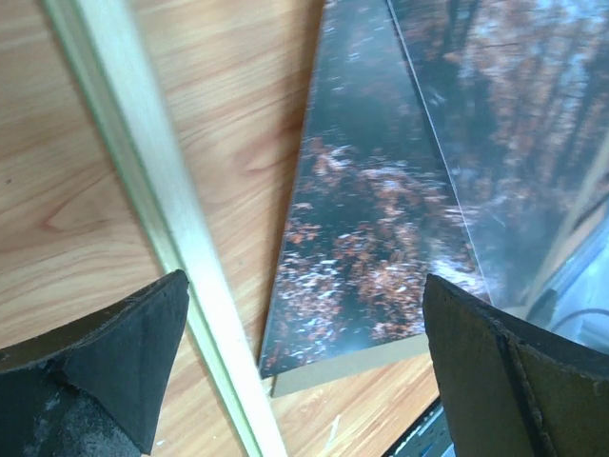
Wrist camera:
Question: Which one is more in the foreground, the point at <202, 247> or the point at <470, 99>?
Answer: point at <202, 247>

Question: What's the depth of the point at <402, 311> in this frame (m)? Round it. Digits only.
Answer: 0.30

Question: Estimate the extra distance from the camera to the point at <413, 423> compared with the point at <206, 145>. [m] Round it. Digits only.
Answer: 0.27

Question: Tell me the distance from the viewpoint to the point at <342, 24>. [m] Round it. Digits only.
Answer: 0.18

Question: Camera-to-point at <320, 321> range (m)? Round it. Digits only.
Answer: 0.26

